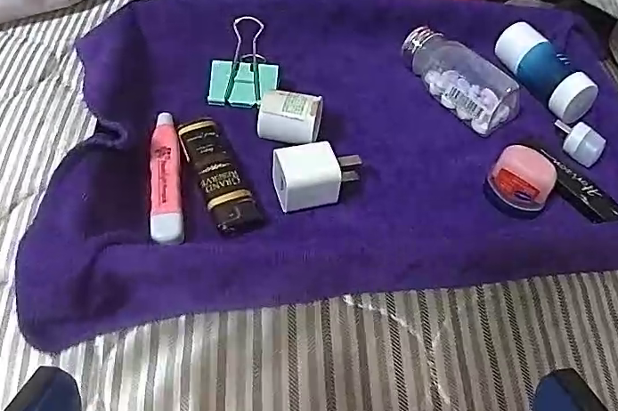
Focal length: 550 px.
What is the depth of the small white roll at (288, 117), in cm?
29.7
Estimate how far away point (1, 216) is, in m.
0.28
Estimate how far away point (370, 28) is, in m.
0.37
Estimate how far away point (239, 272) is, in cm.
23.5
